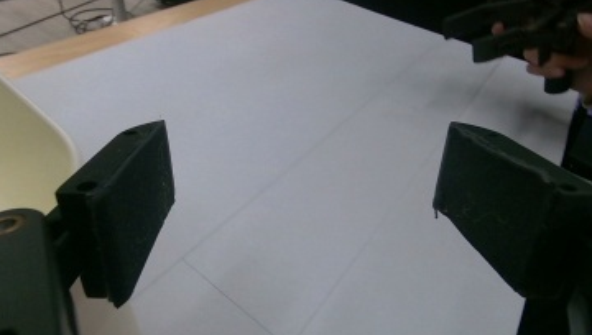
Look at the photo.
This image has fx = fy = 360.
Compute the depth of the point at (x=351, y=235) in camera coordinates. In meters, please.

0.273 meters

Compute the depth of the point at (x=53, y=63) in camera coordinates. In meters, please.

0.437 meters

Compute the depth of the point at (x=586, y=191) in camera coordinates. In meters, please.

0.069 meters

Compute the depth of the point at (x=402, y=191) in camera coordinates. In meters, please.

0.318 meters

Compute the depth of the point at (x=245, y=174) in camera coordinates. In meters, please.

0.307 meters

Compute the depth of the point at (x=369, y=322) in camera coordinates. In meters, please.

0.224 meters

